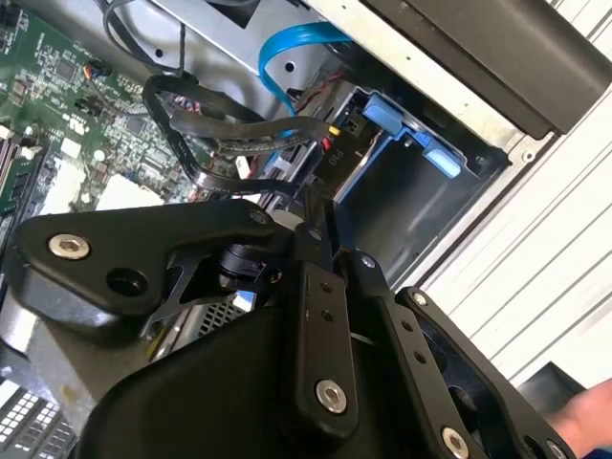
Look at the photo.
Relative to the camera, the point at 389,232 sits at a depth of 21.8 cm.
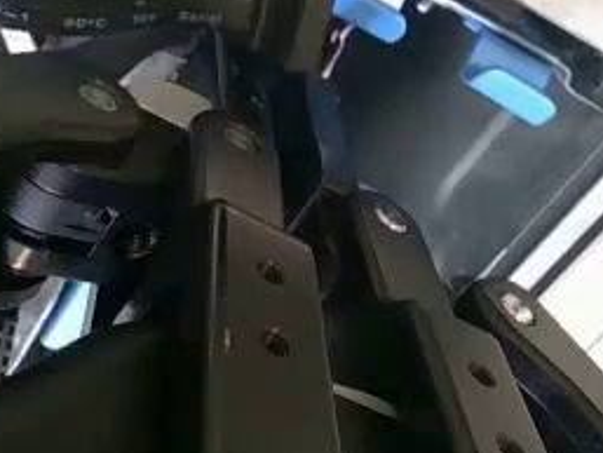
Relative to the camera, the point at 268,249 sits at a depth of 10.0 cm.
